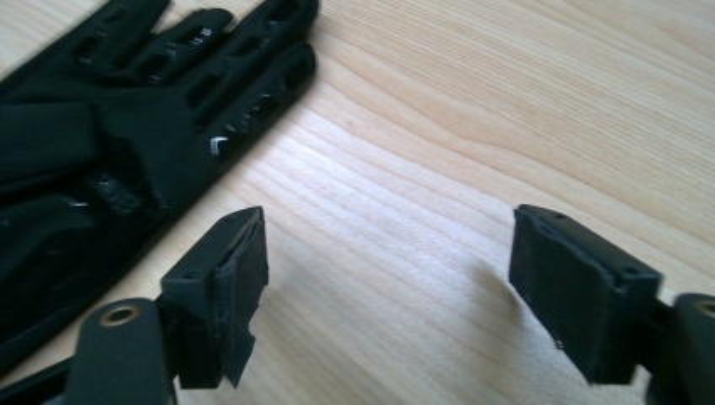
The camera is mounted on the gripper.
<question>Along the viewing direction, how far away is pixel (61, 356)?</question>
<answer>9.9 cm</answer>
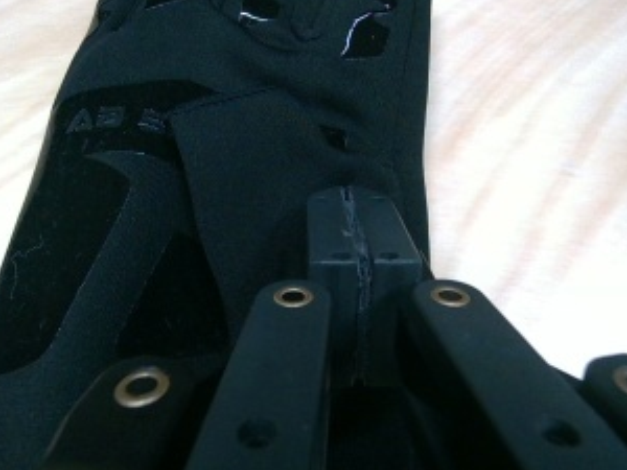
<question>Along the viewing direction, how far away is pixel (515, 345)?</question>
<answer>6.3 cm</answer>
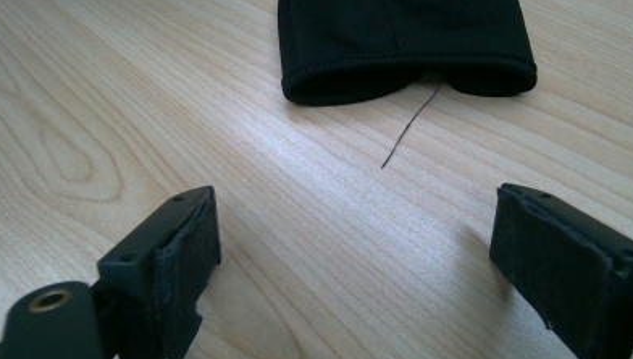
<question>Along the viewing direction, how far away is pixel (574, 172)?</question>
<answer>11.5 cm</answer>
